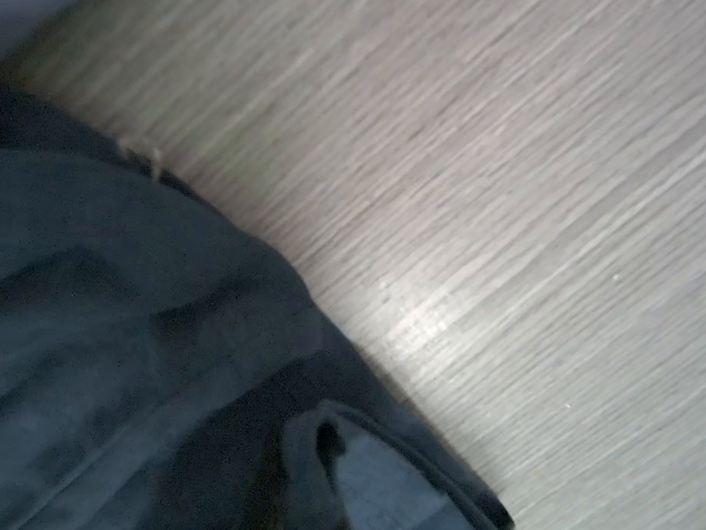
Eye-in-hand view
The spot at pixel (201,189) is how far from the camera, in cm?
9.7

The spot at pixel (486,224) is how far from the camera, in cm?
11.3

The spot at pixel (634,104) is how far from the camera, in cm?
10.9

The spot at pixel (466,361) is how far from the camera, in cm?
12.7

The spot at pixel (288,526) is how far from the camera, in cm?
7.1

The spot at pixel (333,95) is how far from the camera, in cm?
9.5

